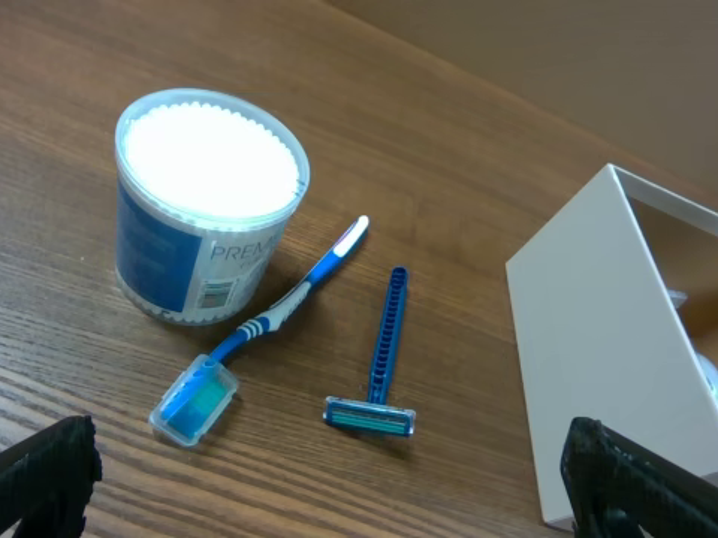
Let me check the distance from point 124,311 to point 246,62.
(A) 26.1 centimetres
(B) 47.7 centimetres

A

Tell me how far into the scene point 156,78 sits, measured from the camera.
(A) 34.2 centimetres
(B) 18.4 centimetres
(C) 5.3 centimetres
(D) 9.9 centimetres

A

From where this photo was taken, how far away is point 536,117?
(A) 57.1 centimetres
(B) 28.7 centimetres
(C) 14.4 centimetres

A

